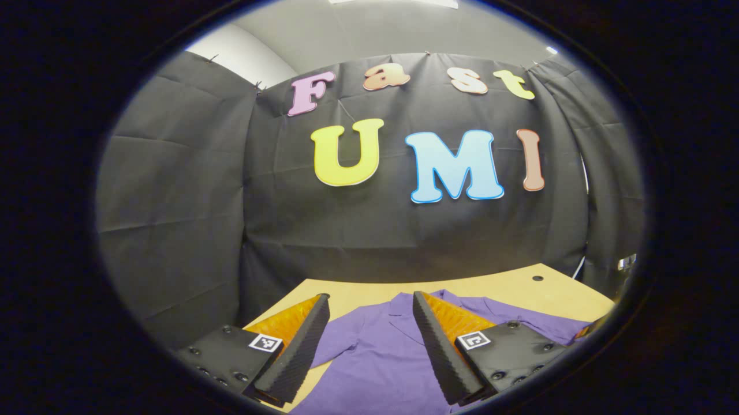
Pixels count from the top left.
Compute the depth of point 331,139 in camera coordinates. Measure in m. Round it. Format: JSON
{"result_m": 0.86}

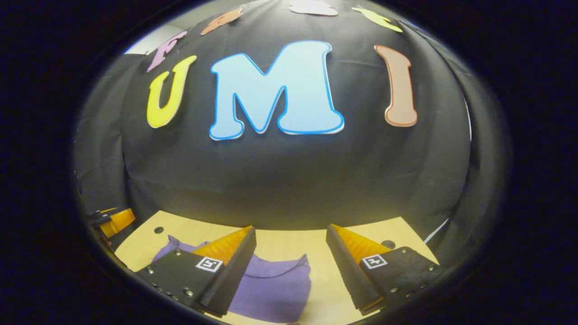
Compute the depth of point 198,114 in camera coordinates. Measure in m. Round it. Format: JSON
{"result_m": 0.34}

